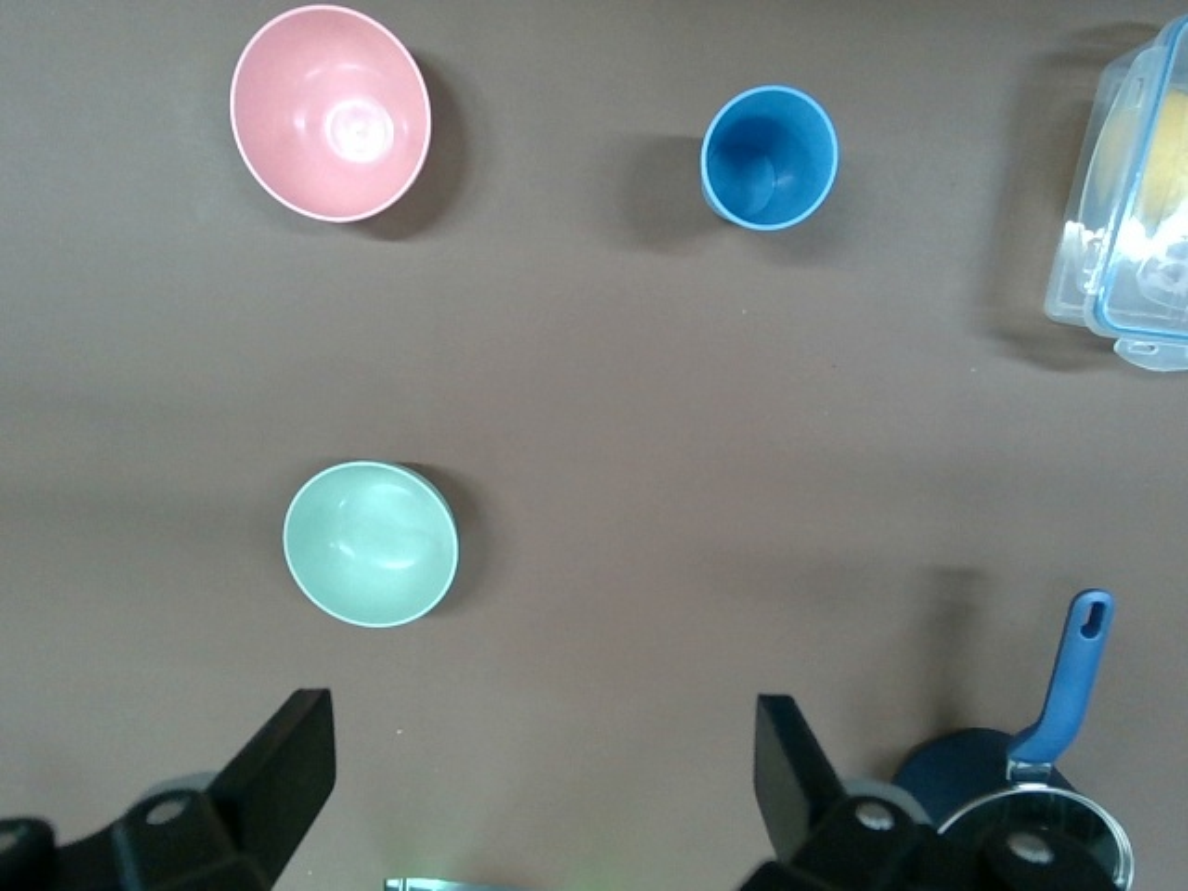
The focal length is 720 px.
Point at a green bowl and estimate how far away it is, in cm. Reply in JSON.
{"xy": [368, 524], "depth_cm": 59.7}
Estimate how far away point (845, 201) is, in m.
0.538
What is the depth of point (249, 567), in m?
0.611
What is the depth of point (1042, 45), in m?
0.514
